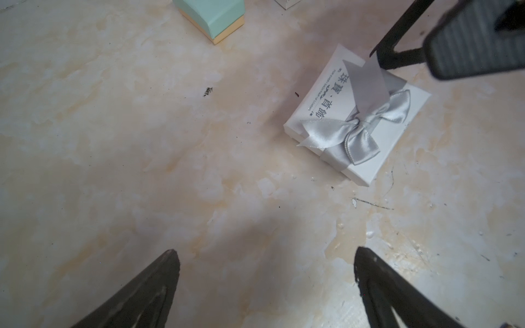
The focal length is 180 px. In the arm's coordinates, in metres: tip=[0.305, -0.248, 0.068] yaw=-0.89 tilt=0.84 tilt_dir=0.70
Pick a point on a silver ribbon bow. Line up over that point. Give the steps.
Silver ribbon bow: pixel (332, 134)
Spot straight below the gripper: (267, 250)
Offset right in the image ≈ 0.049 m
Offset up in the image ≈ 0.073 m
Image right, in the arm's axes = (cos(yaw), sin(yaw)) = (cos(-0.89), sin(-0.89)) = (0.629, -0.777)
Image up, in the arm's axes = (-sin(yaw), cos(yaw)) = (0.777, 0.629)
Move = offset right · image right + offset up · image up = 0.049 · (0.629, -0.777) + 0.073 · (0.777, 0.629) = (0.088, 0.008) m
Target = tip + move = (0.305, -0.248) + (0.088, 0.008) = (0.393, -0.240) m
Length of the move = √(0.088² + 0.008²) = 0.088 m
Lined up before moving (within 0.02 m)? 0.088 ≥ 0.02, so no
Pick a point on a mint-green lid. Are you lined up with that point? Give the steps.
Mint-green lid: pixel (214, 14)
Spot straight below the gripper: (267, 250)
Offset right in the image ≈ -0.054 m
Offset up in the image ≈ 0.219 m
Image right, in the arm's axes = (cos(yaw), sin(yaw)) = (cos(-0.89), sin(-0.89)) = (0.629, -0.777)
Image up, in the arm's axes = (-sin(yaw), cos(yaw)) = (0.777, 0.629)
Move = offset right · image right + offset up · image up = -0.054 · (0.629, -0.777) + 0.219 · (0.777, 0.629) = (0.136, 0.180) m
Target = tip + move = (0.305, -0.248) + (0.136, 0.180) = (0.441, -0.068) m
Length of the move = √(0.136² + 0.180²) = 0.226 m
Lined up (within 0.02 m)? 0.226 ≥ 0.02, so no
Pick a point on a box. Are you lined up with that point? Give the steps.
Box: pixel (330, 92)
Spot straight below the gripper: (267, 250)
Offset right in the image ≈ 0.051 m
Offset up in the image ≈ 0.104 m
Image right, in the arm's axes = (cos(yaw), sin(yaw)) = (cos(-0.89), sin(-0.89)) = (0.629, -0.777)
Image up, in the arm's axes = (-sin(yaw), cos(yaw)) = (0.777, 0.629)
Move = offset right · image right + offset up · image up = 0.051 · (0.629, -0.777) + 0.104 · (0.777, 0.629) = (0.113, 0.026) m
Target = tip + move = (0.305, -0.248) + (0.113, 0.026) = (0.418, -0.222) m
Length of the move = √(0.113² + 0.026²) = 0.116 m
Lined up (within 0.02 m)? 0.116 ≥ 0.02, so no
